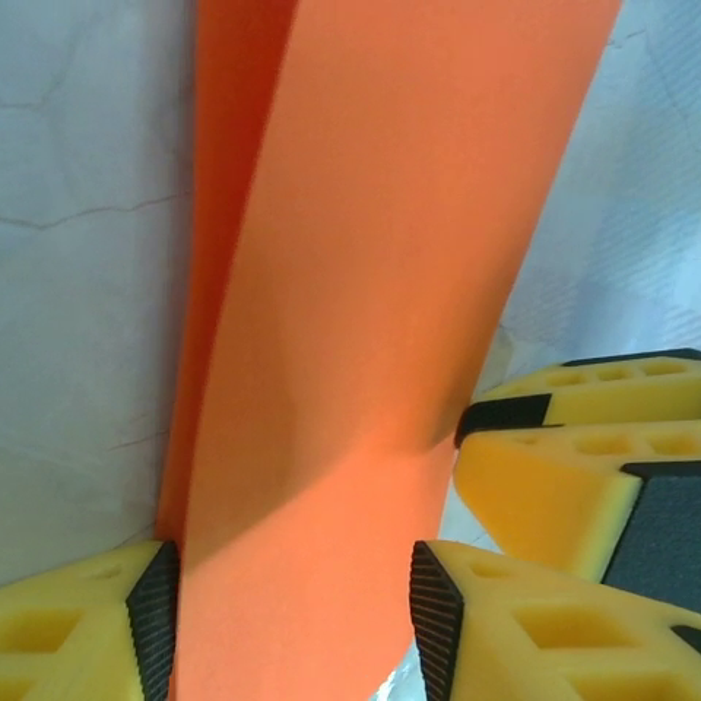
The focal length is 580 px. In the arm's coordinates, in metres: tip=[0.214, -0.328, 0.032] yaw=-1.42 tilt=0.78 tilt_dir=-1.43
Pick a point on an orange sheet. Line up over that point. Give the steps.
Orange sheet: at (422, 116)
Where the gripper would land: (256, 539)
Offset right in the image ≈ 0.037 m
Offset up in the image ≈ 0.066 m
Image right, in the arm's axes = (cos(yaw), sin(yaw)) = (cos(-1.42), sin(-1.42)) = (0.150, -0.989)
Image up, in the arm's axes = (-sin(yaw), cos(yaw)) = (0.989, 0.150)
Move = offset right × image right + offset up × image up = 0.037 × (0.150, -0.989) + 0.066 × (0.989, 0.150) = (0.071, -0.027) m
New position = tip + move = (0.214, -0.328) + (0.071, -0.027) = (0.285, -0.355) m
Length of the move = √(0.071² + (-0.027)²) = 0.076 m
Lined up already (within 0.02 m)? 0.076 ≥ 0.02, so no
